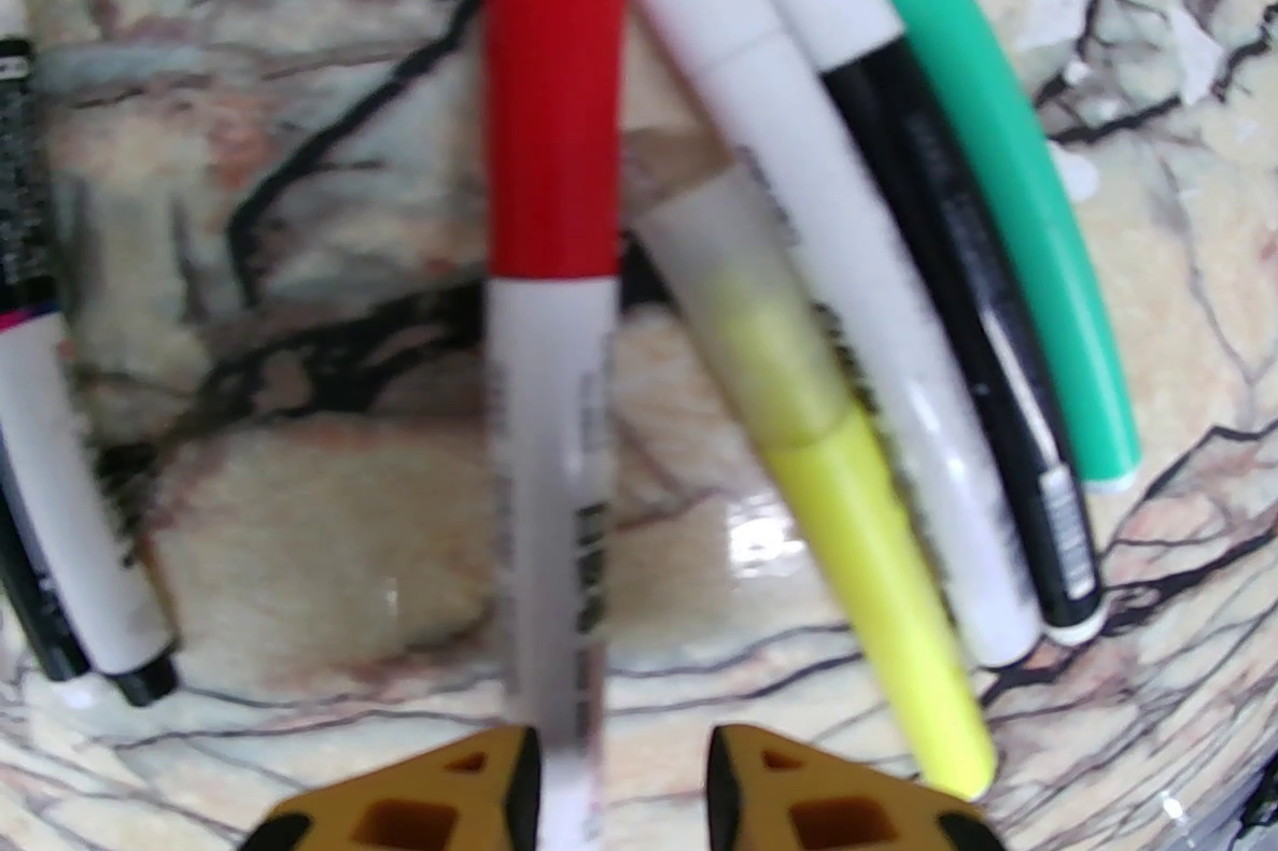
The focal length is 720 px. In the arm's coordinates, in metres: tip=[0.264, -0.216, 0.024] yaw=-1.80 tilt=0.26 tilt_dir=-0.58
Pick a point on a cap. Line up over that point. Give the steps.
Cap: pixel (557, 14)
Going straight down, the gripper lands at: (588, 713)
Gap right in the picture ≈ -0.004 m
Gap up in the picture ≈ 0.091 m
Picture right, in the arm's axes = (cos(yaw), sin(yaw)) = (cos(-1.80), sin(-1.80)) = (-0.227, -0.974)
Picture up, in the arm's axes = (-sin(yaw), cos(yaw)) = (0.974, -0.227)
Move = gap right * picture right + gap up * picture up = -0.004 * (-0.227, -0.974) + 0.091 * (0.974, -0.227) = (0.090, -0.017) m
Goal = tip + move = (0.264, -0.216) + (0.090, -0.017) = (0.354, -0.233) m
Length of the move = sqrt(0.090^2 + (-0.017)^2) = 0.092 m
Already lined up (within 0.02 m)? 0.092 >= 0.02, so no
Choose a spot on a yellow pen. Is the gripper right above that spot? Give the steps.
Yellow pen: pixel (715, 244)
Going straight down, the gripper lands at: (588, 713)
Gap right in the picture ≈ 0.016 m
Gap up in the picture ≈ 0.063 m
Picture right, in the arm's axes = (cos(yaw), sin(yaw)) = (cos(-1.80), sin(-1.80)) = (-0.227, -0.974)
Picture up, in the arm's axes = (-sin(yaw), cos(yaw)) = (0.974, -0.227)
Move = gap right * picture right + gap up * picture up = 0.016 * (-0.227, -0.974) + 0.063 * (0.974, -0.227) = (0.058, -0.030) m
Goal = tip + move = (0.264, -0.216) + (0.058, -0.030) = (0.322, -0.246) m
Length of the move = sqrt(0.058^2 + (-0.030)^2) = 0.065 m
Lined up (within 0.02 m)? 0.065 >= 0.02, so no
